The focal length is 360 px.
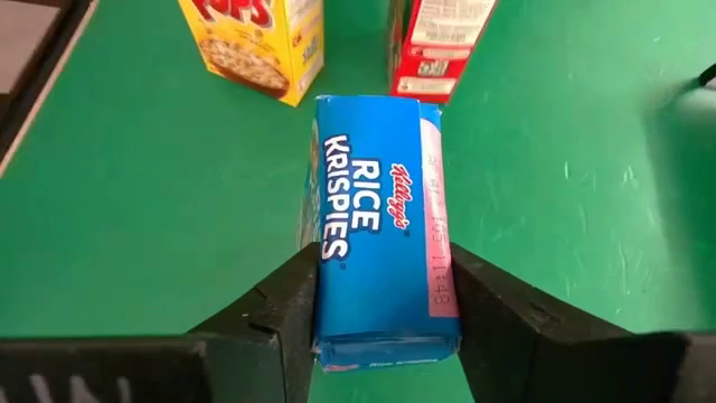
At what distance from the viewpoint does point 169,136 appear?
0.237 meters

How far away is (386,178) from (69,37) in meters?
0.296

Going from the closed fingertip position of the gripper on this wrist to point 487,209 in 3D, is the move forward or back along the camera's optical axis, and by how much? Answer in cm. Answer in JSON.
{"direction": "forward", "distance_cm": 12.4}

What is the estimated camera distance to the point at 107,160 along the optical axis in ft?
0.747

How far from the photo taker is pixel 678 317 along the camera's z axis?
214mm

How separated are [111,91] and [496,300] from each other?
0.280m

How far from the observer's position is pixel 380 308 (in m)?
0.084

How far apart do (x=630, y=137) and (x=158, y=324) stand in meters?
0.334

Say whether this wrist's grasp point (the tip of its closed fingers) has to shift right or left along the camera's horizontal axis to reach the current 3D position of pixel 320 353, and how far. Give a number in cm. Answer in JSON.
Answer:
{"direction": "left", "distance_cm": 1.9}

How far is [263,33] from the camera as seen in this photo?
7.85 inches

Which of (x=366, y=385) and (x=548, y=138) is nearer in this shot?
(x=366, y=385)

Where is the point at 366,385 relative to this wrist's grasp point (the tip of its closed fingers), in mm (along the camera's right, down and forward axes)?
(-5, 79, 81)

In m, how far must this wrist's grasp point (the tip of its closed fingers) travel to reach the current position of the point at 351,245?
0.025

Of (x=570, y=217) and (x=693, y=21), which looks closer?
(x=570, y=217)

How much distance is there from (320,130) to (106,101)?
0.712ft

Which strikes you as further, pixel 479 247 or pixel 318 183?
pixel 479 247

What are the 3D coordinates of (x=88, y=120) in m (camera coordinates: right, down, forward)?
(-0.177, -0.053, 0.238)

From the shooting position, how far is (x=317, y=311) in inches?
3.33

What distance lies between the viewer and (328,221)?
92 mm

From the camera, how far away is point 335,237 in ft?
0.295

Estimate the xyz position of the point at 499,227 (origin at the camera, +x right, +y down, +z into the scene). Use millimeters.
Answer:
(90, 18, 229)

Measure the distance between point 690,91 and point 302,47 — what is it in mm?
301

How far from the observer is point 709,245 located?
0.766 feet

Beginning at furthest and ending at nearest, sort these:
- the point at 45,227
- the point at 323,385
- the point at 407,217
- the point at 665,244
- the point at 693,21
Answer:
the point at 693,21 → the point at 665,244 → the point at 45,227 → the point at 323,385 → the point at 407,217

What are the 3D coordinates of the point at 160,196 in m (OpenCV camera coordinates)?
(-0.120, -0.002, 0.221)

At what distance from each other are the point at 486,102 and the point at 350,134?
0.197 meters

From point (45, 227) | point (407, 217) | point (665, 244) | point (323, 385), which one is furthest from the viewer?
point (665, 244)
